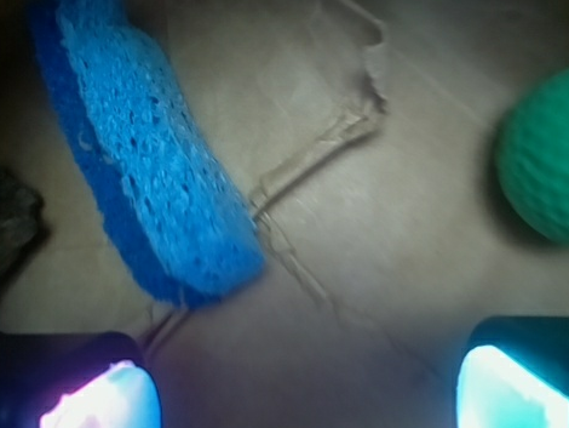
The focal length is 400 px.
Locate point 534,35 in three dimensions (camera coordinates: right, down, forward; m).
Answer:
(0.060, -0.043, 0.092)

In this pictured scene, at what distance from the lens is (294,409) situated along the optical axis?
101 mm

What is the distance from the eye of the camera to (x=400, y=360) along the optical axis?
0.101m

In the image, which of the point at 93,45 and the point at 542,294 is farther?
the point at 542,294

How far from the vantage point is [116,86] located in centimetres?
7.7

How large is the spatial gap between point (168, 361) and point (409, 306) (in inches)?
2.50

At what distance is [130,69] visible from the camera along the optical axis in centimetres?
7.7

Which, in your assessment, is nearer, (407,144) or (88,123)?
(88,123)

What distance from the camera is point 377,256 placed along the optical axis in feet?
0.333

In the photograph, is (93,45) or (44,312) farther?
(44,312)

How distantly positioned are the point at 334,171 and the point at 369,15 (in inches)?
1.61

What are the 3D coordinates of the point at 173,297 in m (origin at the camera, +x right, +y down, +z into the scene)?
(-0.021, 0.016, 0.077)

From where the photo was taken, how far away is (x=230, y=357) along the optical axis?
4.00 inches

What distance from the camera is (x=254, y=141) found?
102 millimetres

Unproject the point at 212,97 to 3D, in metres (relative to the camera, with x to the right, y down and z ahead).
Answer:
(-0.019, -0.030, 0.103)

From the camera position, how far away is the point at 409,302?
0.101m

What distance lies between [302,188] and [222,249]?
34mm

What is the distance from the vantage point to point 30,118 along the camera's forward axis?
0.341 ft

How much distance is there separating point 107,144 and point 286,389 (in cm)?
7.2
